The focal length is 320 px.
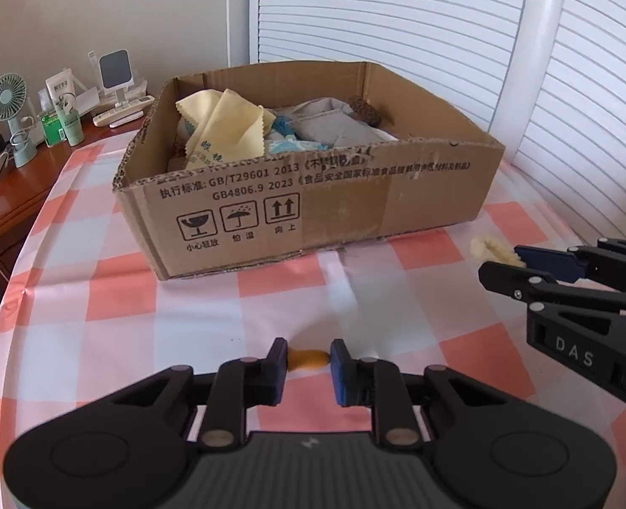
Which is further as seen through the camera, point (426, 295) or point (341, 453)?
point (426, 295)

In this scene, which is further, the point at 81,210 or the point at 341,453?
the point at 81,210

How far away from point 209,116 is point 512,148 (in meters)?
0.390

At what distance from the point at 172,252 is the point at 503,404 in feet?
0.580

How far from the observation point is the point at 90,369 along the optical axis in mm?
146

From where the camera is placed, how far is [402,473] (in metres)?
0.046

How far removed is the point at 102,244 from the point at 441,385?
0.823 feet

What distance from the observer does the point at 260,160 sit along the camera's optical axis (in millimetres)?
149

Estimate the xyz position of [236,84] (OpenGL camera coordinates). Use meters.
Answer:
(-0.091, 0.205, -0.330)

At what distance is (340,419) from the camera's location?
14.2cm

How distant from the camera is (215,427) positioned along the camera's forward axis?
61mm

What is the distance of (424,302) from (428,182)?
0.257ft

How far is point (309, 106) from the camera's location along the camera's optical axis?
0.308m

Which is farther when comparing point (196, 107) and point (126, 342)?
point (196, 107)

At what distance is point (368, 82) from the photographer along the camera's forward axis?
36.8 cm

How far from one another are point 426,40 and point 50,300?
1.980 feet

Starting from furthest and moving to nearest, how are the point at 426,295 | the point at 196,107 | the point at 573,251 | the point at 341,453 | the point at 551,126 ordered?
the point at 551,126 > the point at 196,107 > the point at 426,295 > the point at 573,251 > the point at 341,453

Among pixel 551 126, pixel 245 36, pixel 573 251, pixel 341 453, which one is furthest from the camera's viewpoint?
pixel 245 36

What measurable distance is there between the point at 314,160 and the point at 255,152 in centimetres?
8.5

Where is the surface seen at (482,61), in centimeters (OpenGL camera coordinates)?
(25.6, 29.8, -36.1)

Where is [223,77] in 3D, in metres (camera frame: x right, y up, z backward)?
(-0.105, 0.210, -0.319)

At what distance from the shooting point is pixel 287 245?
20.0 cm

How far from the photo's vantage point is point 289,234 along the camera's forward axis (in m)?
0.193
